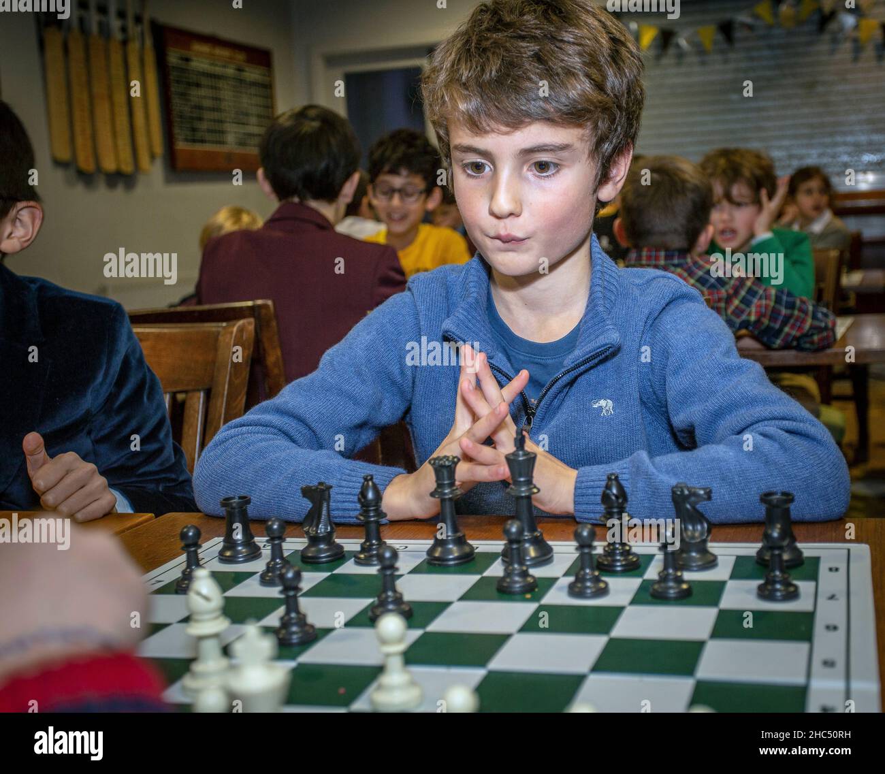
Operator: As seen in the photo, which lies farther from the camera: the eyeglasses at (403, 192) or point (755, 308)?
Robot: The eyeglasses at (403, 192) is further away.
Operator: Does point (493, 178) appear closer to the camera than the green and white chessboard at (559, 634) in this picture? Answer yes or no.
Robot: No.
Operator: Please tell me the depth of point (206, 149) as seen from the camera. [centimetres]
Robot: Somewhere near 505 cm.
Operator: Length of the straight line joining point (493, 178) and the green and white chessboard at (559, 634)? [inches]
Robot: Looks like 21 in.
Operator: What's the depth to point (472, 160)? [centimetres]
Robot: Looks like 144 cm.
